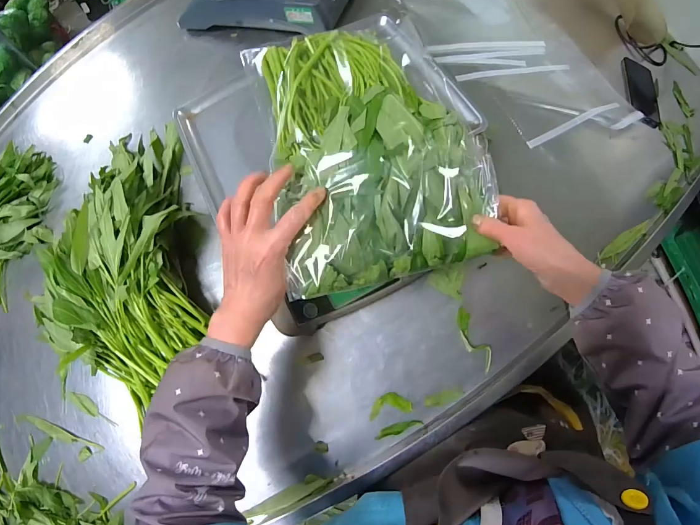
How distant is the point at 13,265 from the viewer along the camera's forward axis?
53.4cm

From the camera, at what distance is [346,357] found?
484 millimetres

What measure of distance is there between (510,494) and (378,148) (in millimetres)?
324

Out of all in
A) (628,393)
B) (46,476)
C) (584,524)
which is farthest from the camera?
(46,476)

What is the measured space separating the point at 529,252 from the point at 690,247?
72.3 cm

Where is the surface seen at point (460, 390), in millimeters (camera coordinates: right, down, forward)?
(146, 168, 464)

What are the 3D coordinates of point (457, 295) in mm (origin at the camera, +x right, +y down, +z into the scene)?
(144, 43, 491)

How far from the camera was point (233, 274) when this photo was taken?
0.339 m

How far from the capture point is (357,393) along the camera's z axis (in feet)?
1.553

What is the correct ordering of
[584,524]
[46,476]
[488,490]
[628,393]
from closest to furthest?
[584,524], [488,490], [628,393], [46,476]

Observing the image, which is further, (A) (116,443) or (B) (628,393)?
(A) (116,443)

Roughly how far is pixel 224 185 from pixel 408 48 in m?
0.303

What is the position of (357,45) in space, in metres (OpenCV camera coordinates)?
(0.011, -0.278, 0.428)

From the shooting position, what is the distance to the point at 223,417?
11.77 inches

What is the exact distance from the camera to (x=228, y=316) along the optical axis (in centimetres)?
33.4

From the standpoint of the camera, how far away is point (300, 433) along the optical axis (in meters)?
0.466

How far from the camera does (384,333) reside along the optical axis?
0.490 meters

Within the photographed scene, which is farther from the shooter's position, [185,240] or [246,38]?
[246,38]

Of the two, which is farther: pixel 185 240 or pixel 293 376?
pixel 185 240

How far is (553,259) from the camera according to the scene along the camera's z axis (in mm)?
296

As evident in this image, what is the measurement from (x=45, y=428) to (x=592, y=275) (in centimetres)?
81.5

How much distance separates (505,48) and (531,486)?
680 mm

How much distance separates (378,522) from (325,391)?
24.1 centimetres
